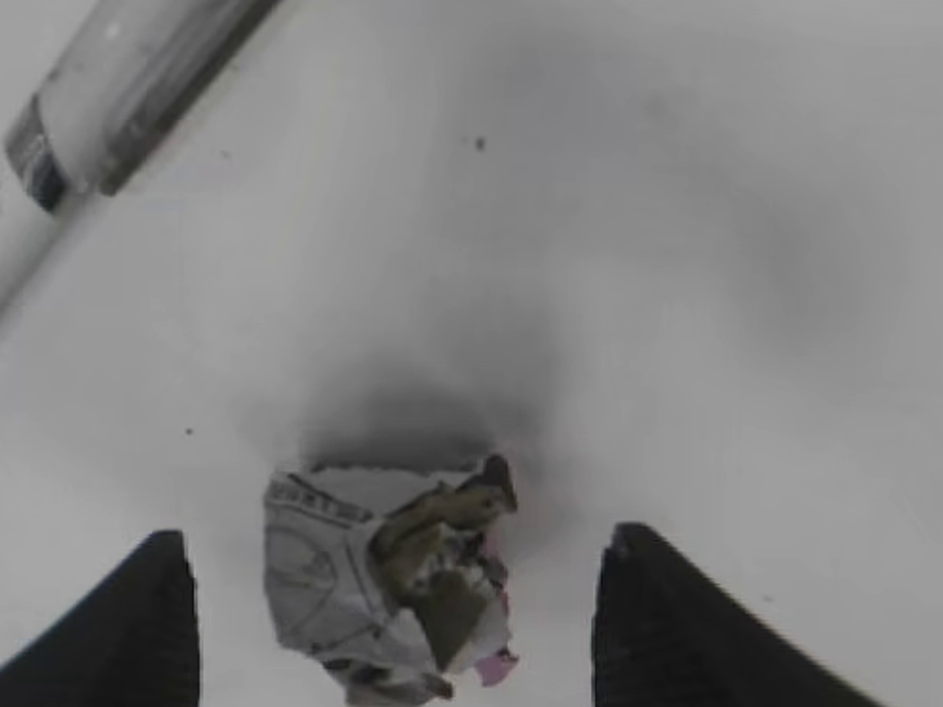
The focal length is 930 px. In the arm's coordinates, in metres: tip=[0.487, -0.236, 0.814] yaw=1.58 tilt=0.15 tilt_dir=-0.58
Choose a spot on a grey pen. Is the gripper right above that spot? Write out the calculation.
Grey pen: pixel (187, 0)
Going straight down, the gripper lands at: (390, 554)
Error right in the image: about -0.024 m
Error up in the image: about 0.064 m
Image right, in the arm's axes = (cos(yaw), sin(yaw)) = (cos(1.58), sin(1.58)) = (-0.009, 1.000)
Image up, in the arm's axes = (-sin(yaw), cos(yaw)) = (-1.000, -0.009)
Move = error right * image right + error up * image up = -0.024 * (-0.009, 1.000) + 0.064 * (-1.000, -0.009) = (-0.064, -0.025) m
Goal = tip + move = (0.487, -0.236) + (-0.064, -0.025) = (0.423, -0.261) m
Distance to move = sqrt((-0.064)^2 + (-0.025)^2) = 0.069 m
Lined up (within 0.02 m)? 0.069 >= 0.02, so no
